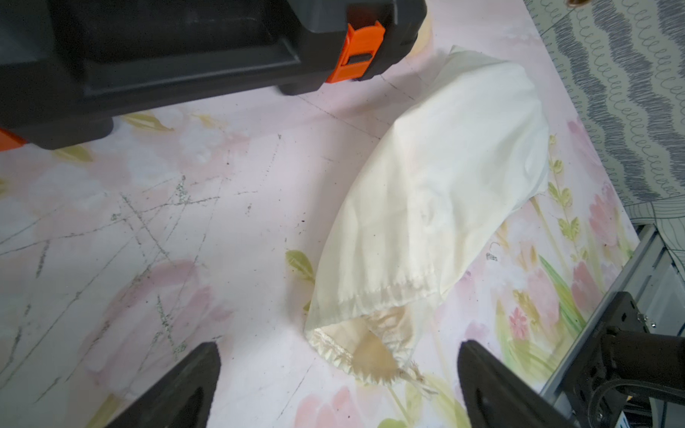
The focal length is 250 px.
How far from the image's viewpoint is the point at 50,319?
133mm

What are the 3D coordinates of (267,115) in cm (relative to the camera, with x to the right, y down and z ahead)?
(-6.2, -7.6, 20.9)

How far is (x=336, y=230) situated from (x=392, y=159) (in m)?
0.06

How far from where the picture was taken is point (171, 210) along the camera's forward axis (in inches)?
6.56

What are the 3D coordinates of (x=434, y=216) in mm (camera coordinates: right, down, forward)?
(66, 2, 187)

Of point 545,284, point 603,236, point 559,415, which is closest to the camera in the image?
point 559,415

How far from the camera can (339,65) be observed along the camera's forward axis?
197mm

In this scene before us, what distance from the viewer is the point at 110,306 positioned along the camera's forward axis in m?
0.14

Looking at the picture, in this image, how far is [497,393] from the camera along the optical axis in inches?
2.94

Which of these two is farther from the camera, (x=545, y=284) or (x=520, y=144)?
(x=545, y=284)

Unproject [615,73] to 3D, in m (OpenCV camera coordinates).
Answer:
(0.484, -0.233, 0.455)

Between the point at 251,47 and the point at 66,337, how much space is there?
18.7cm

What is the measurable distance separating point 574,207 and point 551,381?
9.24 inches

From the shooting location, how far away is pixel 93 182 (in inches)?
6.02

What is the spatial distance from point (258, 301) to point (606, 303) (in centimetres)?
46.3

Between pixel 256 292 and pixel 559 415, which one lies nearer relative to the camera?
pixel 559 415

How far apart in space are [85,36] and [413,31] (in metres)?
0.22

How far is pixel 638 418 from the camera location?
1.041ft

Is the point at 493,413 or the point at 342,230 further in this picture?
the point at 342,230

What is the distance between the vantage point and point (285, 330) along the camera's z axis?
0.590ft

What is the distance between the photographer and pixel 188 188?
174mm

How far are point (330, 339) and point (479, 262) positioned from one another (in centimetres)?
17.8

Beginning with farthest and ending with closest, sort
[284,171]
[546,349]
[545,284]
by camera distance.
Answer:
[545,284] > [546,349] > [284,171]
